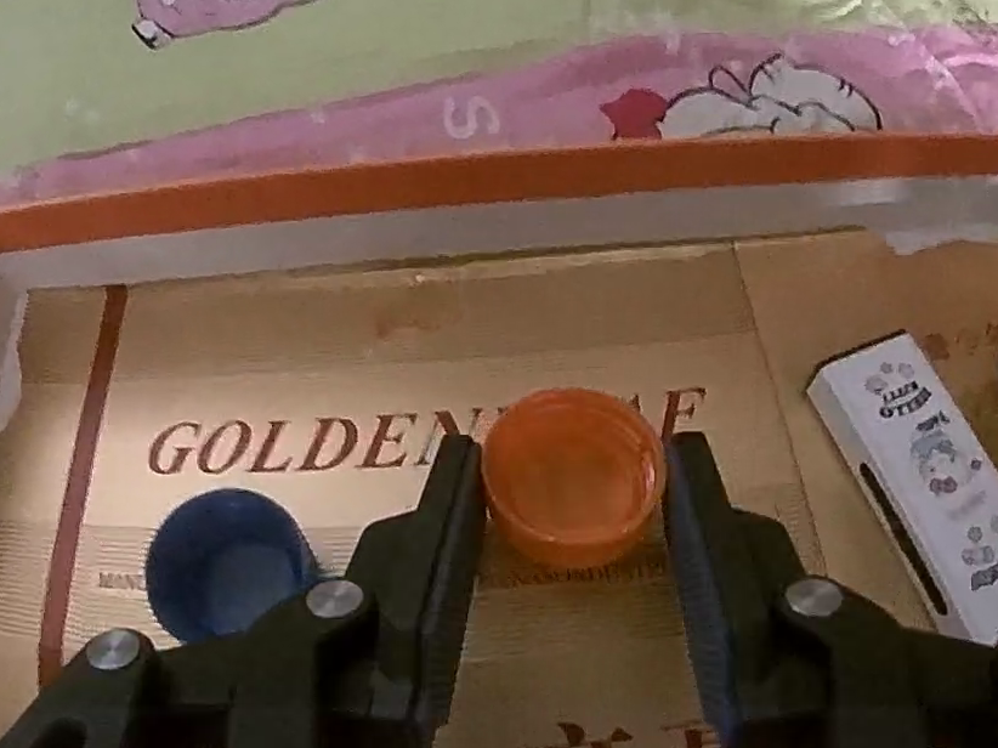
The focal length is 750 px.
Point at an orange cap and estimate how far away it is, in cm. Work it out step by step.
Pixel: (574, 469)
Edges: (573, 389), (573, 568)
Size in pixels = 568 - 389 = 179 px
Actual size: about 3.1 cm
Distance = focal length * actual size / size in pixels = 750 * 3.1 / 179 = 13.0 cm
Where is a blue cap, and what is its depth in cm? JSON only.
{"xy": [224, 557], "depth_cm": 11.2}
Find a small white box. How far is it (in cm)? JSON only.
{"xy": [986, 579], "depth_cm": 11.2}
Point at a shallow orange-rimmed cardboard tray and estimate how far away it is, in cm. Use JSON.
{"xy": [284, 338], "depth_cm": 15.1}
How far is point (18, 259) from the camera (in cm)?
14.1
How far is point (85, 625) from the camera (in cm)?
10.7
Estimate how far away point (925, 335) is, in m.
0.157
